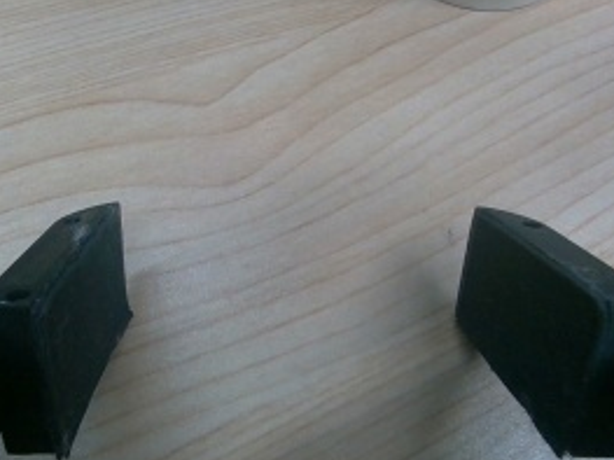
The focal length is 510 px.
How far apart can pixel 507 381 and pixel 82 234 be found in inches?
2.86

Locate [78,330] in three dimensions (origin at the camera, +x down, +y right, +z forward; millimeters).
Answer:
(15, -33, 70)

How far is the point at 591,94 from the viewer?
5.57 inches

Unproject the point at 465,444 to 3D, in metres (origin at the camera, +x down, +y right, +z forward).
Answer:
(0.040, 0.029, 0.098)

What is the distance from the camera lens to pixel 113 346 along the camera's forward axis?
9.6 cm

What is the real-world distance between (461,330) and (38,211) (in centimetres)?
9.6

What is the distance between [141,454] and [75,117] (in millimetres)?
82

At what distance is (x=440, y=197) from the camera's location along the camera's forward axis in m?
0.122

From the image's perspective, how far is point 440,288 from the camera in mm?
112

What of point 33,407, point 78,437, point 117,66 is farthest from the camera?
point 117,66

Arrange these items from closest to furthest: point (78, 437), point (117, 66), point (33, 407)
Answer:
point (33, 407) < point (78, 437) < point (117, 66)

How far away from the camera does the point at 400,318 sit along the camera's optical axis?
10.8 centimetres

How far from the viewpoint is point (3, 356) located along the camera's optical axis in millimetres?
60

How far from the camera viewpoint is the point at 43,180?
0.114m

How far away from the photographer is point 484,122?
134mm

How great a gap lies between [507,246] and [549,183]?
2.06 inches

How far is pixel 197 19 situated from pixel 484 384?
0.388ft

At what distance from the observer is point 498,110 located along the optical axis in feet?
0.447

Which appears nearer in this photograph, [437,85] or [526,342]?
[526,342]

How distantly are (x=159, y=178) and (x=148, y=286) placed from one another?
1.06 inches

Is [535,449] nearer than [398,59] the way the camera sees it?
Yes

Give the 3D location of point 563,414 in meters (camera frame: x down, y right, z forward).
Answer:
(0.025, 0.035, 0.074)

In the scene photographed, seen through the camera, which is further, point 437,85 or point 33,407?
point 437,85
